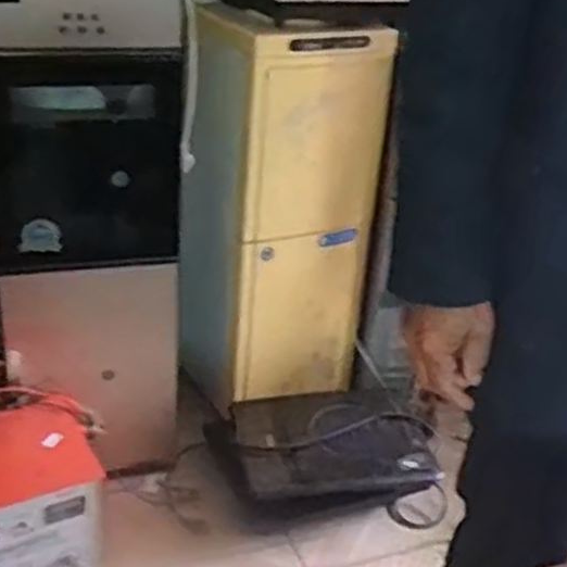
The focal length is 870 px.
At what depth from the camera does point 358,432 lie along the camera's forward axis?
167.5 centimetres

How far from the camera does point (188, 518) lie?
1.62 metres

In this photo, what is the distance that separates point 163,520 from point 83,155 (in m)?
0.69

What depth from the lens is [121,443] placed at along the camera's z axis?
1613mm

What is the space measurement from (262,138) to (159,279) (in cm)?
30.3

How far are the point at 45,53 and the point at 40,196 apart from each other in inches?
12.21

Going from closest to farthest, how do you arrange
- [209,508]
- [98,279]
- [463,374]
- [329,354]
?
[463,374] < [98,279] < [209,508] < [329,354]

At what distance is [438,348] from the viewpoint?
2.663 ft

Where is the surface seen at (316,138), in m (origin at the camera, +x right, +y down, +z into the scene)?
(0.058, -0.253, 1.503)

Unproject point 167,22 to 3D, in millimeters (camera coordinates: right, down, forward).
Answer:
(-167, -378, 1245)

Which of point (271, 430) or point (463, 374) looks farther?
point (271, 430)

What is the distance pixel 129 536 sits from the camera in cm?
159.7

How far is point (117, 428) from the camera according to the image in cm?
159.4

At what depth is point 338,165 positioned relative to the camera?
1583 mm

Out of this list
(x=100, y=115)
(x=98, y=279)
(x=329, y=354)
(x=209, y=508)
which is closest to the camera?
(x=100, y=115)

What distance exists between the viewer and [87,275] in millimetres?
1442

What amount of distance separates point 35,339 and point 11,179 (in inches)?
10.62

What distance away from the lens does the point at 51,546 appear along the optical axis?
1.40m

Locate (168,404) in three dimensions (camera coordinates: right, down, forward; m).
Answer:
(-0.213, 0.225, 1.626)

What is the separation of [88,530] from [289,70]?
817 millimetres

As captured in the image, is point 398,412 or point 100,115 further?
point 398,412

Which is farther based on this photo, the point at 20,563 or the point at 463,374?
the point at 20,563

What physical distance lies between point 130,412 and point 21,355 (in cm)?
23.9
